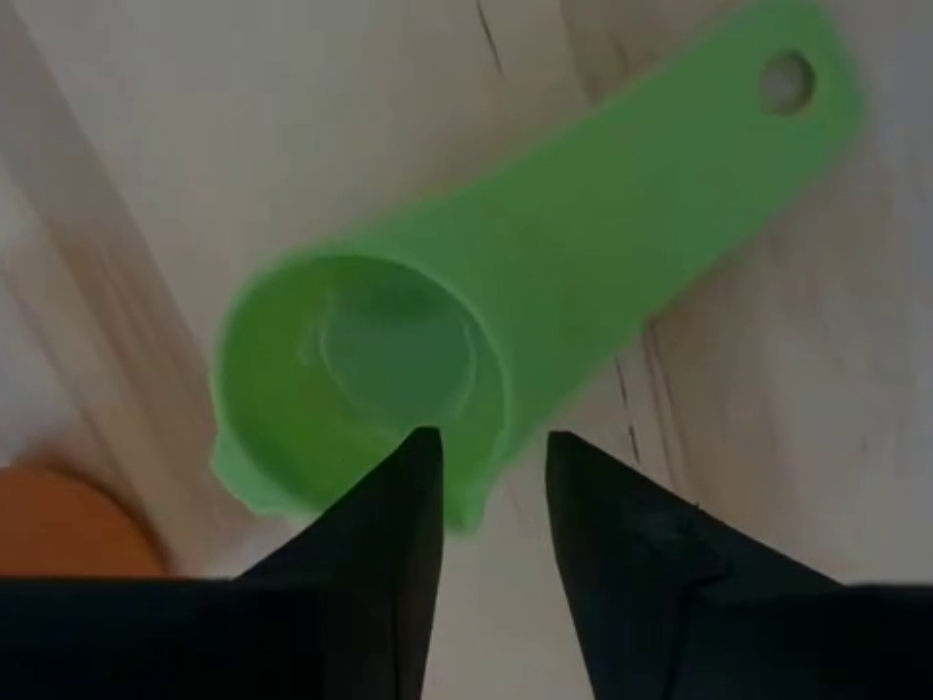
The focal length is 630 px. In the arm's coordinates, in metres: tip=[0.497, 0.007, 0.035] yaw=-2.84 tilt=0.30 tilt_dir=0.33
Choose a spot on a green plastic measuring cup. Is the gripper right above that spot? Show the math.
Green plastic measuring cup: pixel (442, 319)
Going straight down, the gripper lands at: (509, 461)
Offset right in the image: about -0.021 m
Offset up in the image: about 0.016 m
Image right, in the arm's axes = (cos(yaw), sin(yaw)) = (cos(-2.84), sin(-2.84)) = (-0.955, -0.297)
Image up, in the arm's axes = (-sin(yaw), cos(yaw)) = (0.297, -0.955)
Move = offset right * image right + offset up * image up = -0.021 * (-0.955, -0.297) + 0.016 * (0.297, -0.955) = (0.025, -0.009) m
New position = tip + move = (0.497, 0.007) + (0.025, -0.009) = (0.522, -0.002) m
Length of the move = sqrt(0.025^2 + (-0.009)^2) = 0.027 m
Lined up (within 0.02 m)? 0.027 >= 0.02, so no
